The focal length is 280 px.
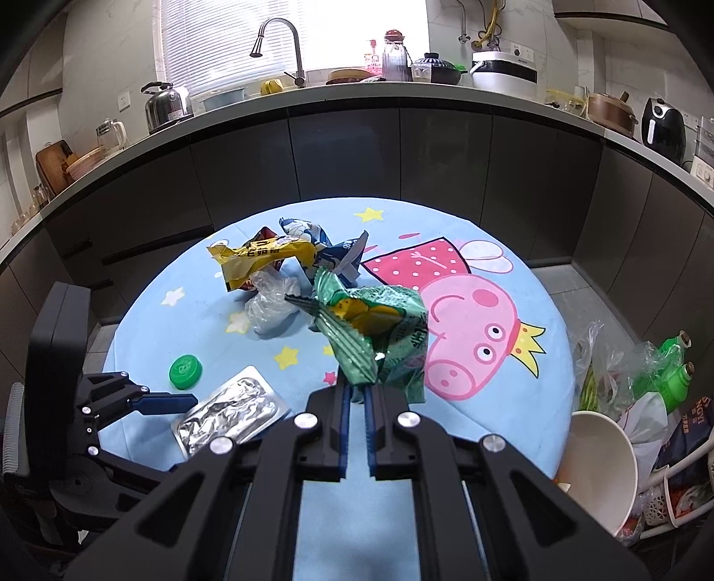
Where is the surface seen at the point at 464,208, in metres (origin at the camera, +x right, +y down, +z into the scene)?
(0.399, -0.334, 0.938)

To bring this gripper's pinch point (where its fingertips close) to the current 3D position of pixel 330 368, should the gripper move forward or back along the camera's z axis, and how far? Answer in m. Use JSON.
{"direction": "forward", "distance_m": 0.094}

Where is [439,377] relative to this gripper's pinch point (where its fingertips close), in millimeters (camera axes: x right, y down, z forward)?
(64, 28, 78)

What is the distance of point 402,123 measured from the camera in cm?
71.9

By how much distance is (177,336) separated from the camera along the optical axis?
0.857 ft

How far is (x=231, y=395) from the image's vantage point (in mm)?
189

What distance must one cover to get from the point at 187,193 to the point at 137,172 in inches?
9.38

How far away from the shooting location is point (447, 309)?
26.3cm

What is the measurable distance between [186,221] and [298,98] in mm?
578

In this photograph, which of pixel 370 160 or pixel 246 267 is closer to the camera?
pixel 246 267

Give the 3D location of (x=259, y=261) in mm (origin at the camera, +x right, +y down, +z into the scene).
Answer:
(-95, -35, 252)

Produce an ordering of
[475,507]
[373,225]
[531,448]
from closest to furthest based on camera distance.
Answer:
[475,507] → [531,448] → [373,225]

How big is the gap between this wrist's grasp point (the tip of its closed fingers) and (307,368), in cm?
10.8

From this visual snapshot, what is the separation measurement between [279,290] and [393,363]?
0.530 feet

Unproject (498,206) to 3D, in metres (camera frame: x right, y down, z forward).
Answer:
(0.556, -0.359, 0.941)

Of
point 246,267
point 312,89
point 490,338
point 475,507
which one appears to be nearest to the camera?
point 475,507

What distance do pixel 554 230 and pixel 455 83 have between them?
81.8 centimetres

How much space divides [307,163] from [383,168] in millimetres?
243

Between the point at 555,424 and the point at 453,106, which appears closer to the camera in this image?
the point at 555,424

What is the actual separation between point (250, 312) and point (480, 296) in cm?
23.5

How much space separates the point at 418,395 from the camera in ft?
0.462

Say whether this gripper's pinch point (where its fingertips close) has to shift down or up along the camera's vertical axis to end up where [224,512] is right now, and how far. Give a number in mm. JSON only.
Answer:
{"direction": "down", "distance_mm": 17}

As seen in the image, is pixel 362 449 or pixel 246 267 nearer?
pixel 362 449

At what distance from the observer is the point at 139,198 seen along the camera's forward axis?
723 millimetres

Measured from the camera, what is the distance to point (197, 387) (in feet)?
0.696

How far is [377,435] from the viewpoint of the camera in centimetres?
7.4

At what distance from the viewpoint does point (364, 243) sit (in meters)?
0.277
